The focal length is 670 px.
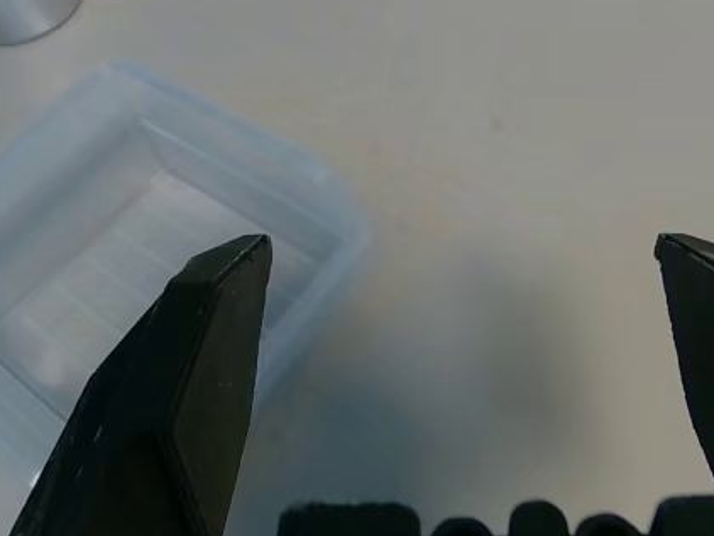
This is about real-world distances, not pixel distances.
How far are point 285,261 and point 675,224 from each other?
12.3cm

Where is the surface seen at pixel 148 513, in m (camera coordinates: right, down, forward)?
(-0.023, 0.027, 0.079)

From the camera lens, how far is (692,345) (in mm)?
106

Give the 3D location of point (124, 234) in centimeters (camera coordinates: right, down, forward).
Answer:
(-7.9, -1.2, 23.3)

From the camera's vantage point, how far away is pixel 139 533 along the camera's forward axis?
0.077 m

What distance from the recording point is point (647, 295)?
189 millimetres

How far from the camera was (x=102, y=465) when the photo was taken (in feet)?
0.236

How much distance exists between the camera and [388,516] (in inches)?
2.52

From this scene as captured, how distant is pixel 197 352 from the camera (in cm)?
8.7

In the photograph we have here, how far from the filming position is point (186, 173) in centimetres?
23.6

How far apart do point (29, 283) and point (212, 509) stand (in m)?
0.164

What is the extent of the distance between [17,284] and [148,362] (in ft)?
0.530

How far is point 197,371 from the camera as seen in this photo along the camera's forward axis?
0.085m

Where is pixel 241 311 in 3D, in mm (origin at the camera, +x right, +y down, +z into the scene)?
(-18, 7, 106)

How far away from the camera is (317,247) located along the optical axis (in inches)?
8.42
